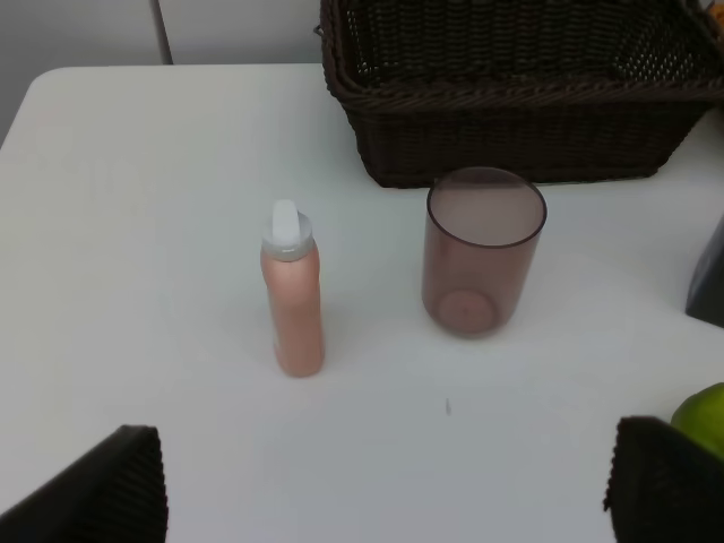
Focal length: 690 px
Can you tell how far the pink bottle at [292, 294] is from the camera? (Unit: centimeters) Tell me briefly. 38 centimeters.
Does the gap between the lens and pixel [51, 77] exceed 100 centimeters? no
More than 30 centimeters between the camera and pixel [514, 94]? yes
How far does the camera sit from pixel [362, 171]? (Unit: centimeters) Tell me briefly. Approximately 57 centimeters.
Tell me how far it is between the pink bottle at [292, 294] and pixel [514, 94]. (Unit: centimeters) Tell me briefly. roughly 21 centimeters
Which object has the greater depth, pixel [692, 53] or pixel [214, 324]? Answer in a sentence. Pixel [692, 53] is further away.
